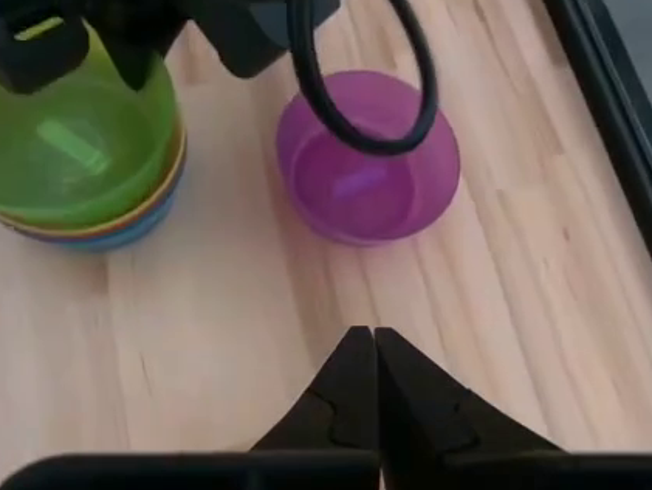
Between the surface at (592,231) and the surface at (408,396), the lens is nearest to the surface at (408,396).
Between the surface at (369,121) and the surface at (423,479), the lens is nearest to the surface at (423,479).
Between the surface at (400,393) and the surface at (610,400), the lens is nearest to the surface at (400,393).
The camera is separated from the surface at (186,286) by 0.317 metres.
A straight line from the surface at (369,121) to the surface at (400,393) would be 0.314 metres long.
The surface at (408,396) and the surface at (610,400) sit about 0.340 metres from each other.
